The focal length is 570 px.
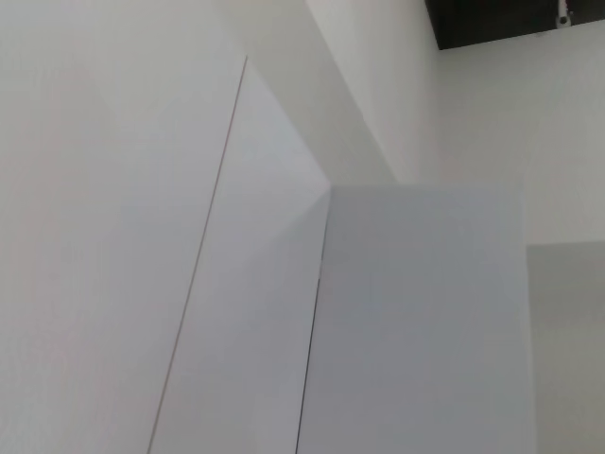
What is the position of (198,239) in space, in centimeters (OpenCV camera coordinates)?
(-13.6, 1.3, 79.8)

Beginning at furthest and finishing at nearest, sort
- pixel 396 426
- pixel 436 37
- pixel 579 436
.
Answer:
pixel 436 37, pixel 579 436, pixel 396 426

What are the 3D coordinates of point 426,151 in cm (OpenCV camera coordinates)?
(57.2, -34.6, 253.9)

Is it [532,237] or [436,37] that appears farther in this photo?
[436,37]

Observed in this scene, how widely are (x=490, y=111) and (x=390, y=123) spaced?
97.2 cm

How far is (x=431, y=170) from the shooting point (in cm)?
258.0

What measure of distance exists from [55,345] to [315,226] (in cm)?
72.3

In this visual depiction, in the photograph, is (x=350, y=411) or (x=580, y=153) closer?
(x=350, y=411)

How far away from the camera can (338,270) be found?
118.9 cm

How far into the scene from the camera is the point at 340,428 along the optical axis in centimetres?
100.3

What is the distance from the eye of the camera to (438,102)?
2889mm

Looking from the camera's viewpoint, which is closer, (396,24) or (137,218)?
(137,218)

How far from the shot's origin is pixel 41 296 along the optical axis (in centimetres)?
54.4

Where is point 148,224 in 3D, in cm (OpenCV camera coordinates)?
(-17.9, -0.7, 69.9)

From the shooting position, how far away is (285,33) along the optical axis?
119.6cm

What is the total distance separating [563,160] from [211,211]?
2.053 metres

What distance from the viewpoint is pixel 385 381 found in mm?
1025

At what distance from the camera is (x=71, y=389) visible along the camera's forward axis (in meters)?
0.568

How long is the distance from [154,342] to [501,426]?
0.575m

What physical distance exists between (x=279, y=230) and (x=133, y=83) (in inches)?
16.65

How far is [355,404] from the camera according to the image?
1.018 metres

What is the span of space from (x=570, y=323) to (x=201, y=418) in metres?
1.723

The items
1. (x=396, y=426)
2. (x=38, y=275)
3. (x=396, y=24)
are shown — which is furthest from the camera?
(x=396, y=24)
